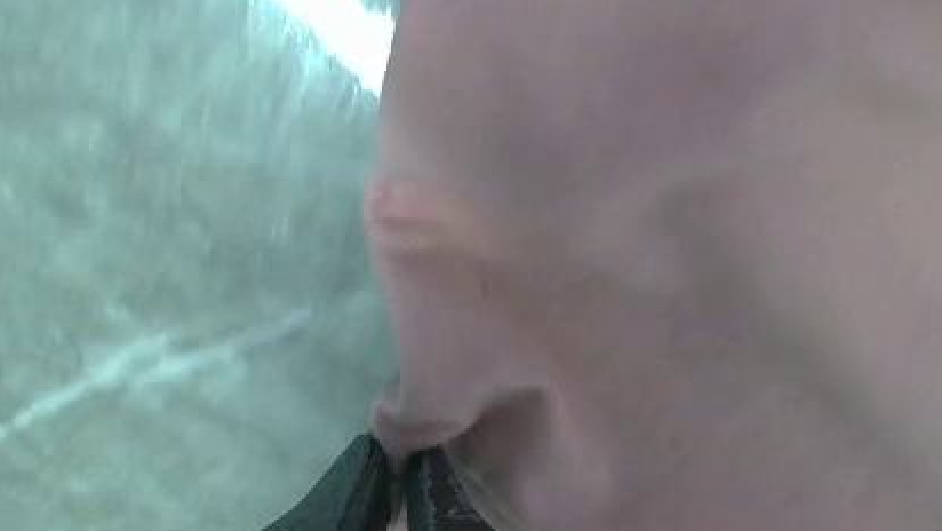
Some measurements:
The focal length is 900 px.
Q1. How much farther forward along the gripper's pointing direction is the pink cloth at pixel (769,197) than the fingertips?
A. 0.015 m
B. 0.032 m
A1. A. 0.015 m

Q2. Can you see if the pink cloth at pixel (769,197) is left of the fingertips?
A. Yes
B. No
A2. B. No

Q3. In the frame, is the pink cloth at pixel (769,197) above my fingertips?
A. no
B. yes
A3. B. yes

